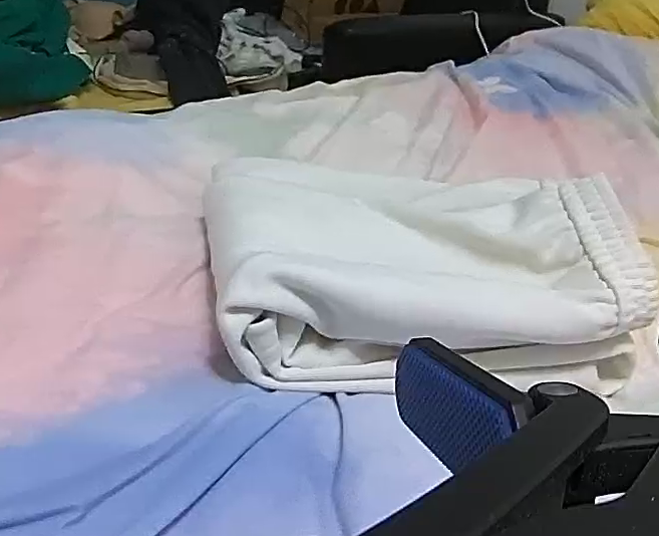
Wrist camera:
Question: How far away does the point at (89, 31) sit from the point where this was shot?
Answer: Around 63.4 in.

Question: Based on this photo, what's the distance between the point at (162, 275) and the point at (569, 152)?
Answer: Around 22.5 in.

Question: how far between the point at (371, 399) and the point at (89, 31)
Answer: Around 55.2 in.

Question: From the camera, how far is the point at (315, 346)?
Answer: Around 20.7 in.

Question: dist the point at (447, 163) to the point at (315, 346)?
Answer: Around 15.7 in.

